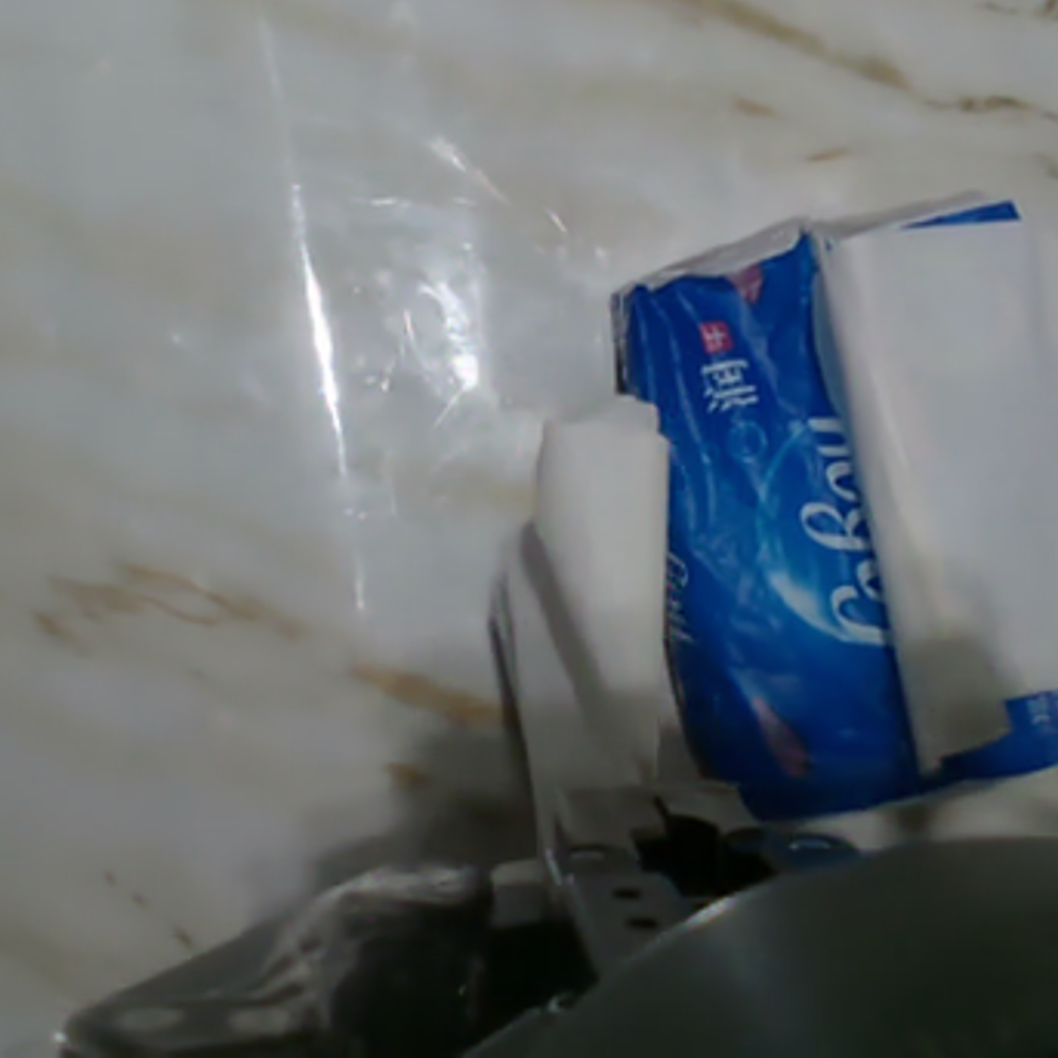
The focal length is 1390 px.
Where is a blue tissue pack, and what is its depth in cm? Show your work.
Pixel: (781, 658)
Endpoints: (632, 284), (933, 787)
Size in the image = √((933 - 632)² + (787 - 284)²) = 586 px
Real size ≈ 14.4 cm
Depth = focal length · real size / size in the image = 1390 · 14.4 / 586 = 34.2 cm
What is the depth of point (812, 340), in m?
0.348
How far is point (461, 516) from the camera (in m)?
0.389
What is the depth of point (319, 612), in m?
0.389
